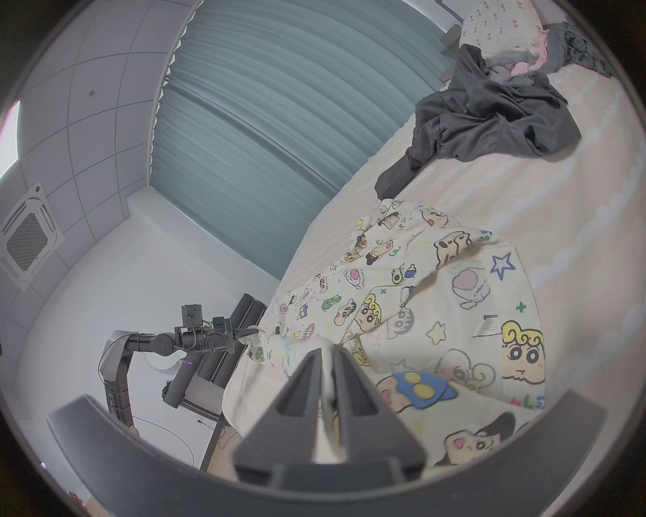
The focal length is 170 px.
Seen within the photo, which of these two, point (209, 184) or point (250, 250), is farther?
point (250, 250)

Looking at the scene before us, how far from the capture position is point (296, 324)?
1.363 feet

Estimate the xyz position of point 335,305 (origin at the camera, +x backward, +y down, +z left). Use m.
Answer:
(-0.306, 0.084, -0.024)

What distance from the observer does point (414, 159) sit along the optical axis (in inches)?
12.39

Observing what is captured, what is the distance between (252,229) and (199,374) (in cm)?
182.0

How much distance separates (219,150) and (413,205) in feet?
6.590

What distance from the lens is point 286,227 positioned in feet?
6.550

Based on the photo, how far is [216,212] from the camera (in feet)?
6.568

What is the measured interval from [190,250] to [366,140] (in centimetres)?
243.7

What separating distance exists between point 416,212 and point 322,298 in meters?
0.251

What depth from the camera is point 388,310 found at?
0.193m

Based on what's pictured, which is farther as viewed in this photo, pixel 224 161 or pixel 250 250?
pixel 250 250

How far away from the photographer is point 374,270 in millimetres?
268

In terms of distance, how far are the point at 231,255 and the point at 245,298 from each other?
0.655 metres

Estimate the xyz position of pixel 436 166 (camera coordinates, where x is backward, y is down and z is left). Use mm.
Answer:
(-286, -186, -229)

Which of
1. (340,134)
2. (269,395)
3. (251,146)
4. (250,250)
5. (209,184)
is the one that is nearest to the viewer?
(269,395)

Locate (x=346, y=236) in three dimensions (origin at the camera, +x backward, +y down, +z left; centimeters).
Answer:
(-52.4, -6.8, -7.3)

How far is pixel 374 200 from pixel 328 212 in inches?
25.71

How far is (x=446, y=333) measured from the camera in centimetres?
11.7

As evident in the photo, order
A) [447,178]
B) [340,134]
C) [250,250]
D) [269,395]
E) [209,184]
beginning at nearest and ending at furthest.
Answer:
[447,178], [269,395], [340,134], [209,184], [250,250]

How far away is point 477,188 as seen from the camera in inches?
6.70

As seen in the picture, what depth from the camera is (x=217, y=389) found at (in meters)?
1.535

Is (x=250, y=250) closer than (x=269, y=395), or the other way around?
(x=269, y=395)
